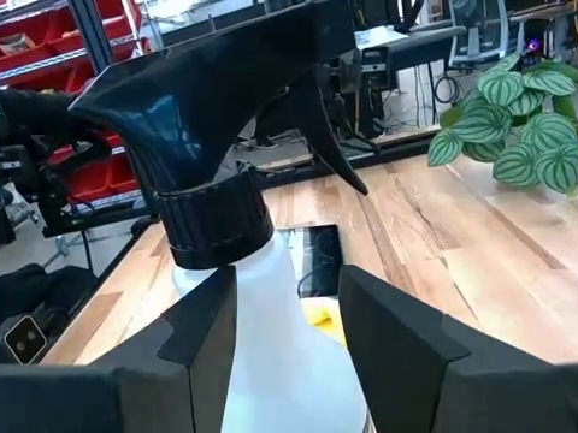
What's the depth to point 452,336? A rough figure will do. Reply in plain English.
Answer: From the lens, point 452,336 is about 7 centimetres away.
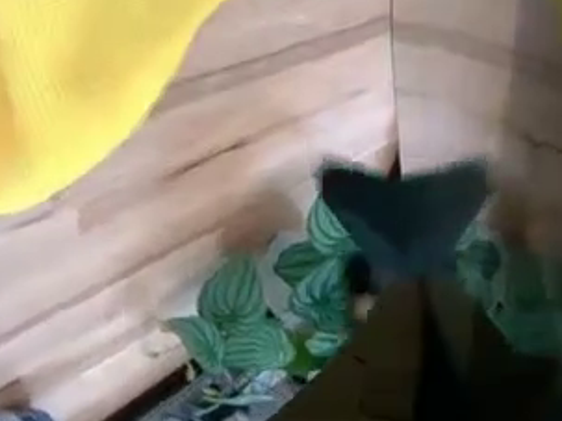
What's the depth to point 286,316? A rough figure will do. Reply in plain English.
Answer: From the lens, point 286,316 is about 48 centimetres away.
